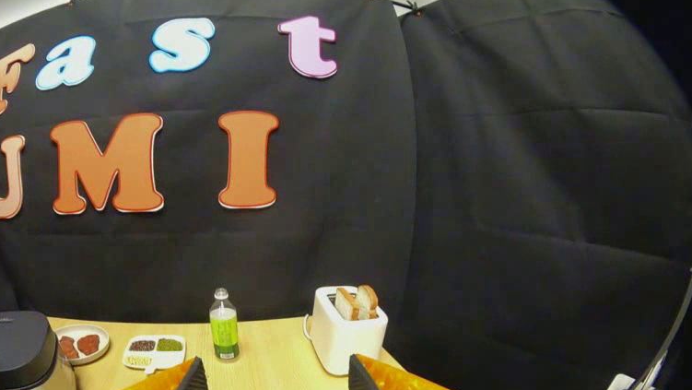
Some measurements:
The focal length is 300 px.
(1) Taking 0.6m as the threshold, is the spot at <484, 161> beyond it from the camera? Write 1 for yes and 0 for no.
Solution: 1
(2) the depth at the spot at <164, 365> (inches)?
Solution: 18.1
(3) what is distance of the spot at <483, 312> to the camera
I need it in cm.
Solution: 73.8
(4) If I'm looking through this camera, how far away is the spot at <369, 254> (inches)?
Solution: 38.1
